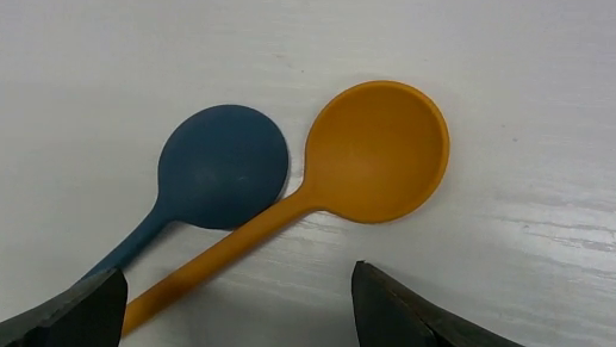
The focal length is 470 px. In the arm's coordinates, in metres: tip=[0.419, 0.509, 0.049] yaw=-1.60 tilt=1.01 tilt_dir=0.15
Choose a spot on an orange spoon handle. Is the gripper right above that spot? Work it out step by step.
Orange spoon handle: pixel (241, 242)
Where the gripper would land: (249, 277)
Error right in the image ~ 0.000 m
Error up in the image ~ 0.011 m
Image right, in the arm's axes = (cos(yaw), sin(yaw)) = (cos(-1.60), sin(-1.60)) = (-0.029, -1.000)
Image up, in the arm's axes = (-sin(yaw), cos(yaw)) = (1.000, -0.029)
Move = error right * image right + error up * image up = 0.000 * (-0.029, -1.000) + 0.011 * (1.000, -0.029) = (0.011, 0.000) m
New position = tip + move = (0.419, 0.509) + (0.011, 0.000) = (0.430, 0.509) m
Length of the move = sqrt(0.011**2 + 0.000**2) = 0.011 m
Lined up (within 0.02 m)? 0.011 < 0.02, so yes
